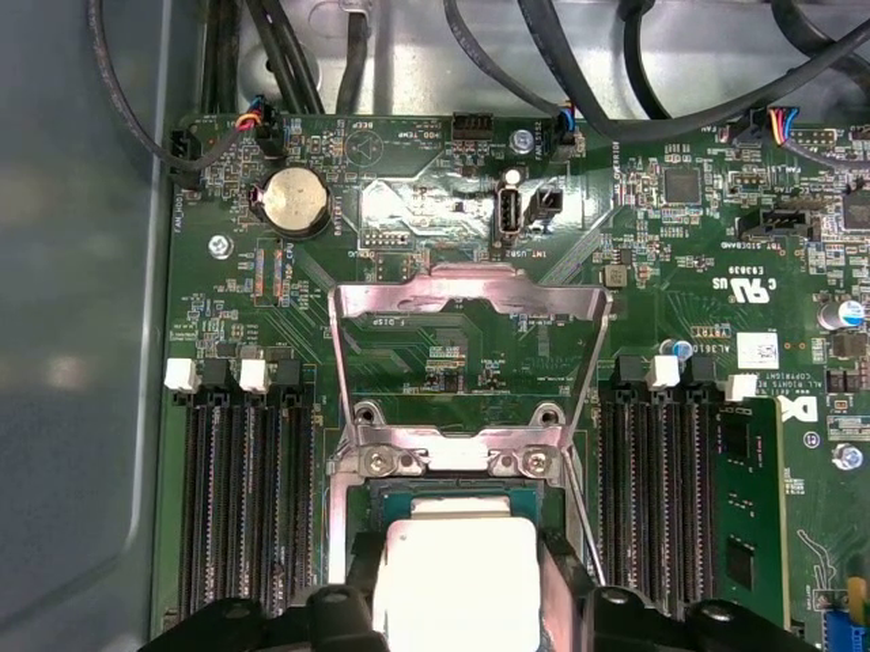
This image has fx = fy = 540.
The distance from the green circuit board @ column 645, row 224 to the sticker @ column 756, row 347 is five centimetres.
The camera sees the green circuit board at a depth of seventeen centimetres.
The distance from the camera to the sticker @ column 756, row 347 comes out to seventeen centimetres.
